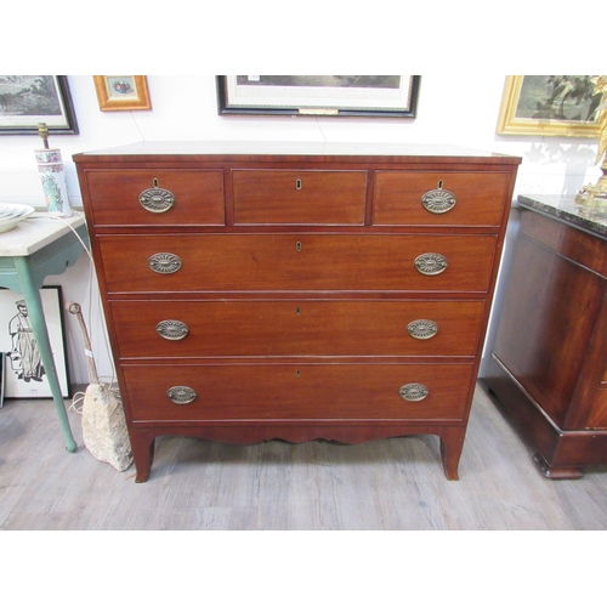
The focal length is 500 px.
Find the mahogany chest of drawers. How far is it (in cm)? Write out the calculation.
Position in the image: (296, 288)
Opposite edges: (100, 284), (493, 288)
Span in pixels = sqrt((493 - 100)^2 + (288 - 284)^2) = 393 px
True span ≈ 100.3 cm
Depth = focal length * true span / span in pixels = 500 * 100.3 / 393 = 127.6 cm
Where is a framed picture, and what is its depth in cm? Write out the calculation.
Position in the image: (319, 95)
Opposite edges: (217, 95), (417, 95)
Span in pixels = 417 - 217 = 200 px
True span ≈ 62.2 cm
Depth = focal length * true span / span in pixels = 500 * 62.2 / 200 = 155.5 cm
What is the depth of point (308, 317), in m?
1.31
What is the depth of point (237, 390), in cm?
138.9
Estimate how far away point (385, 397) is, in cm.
140.9
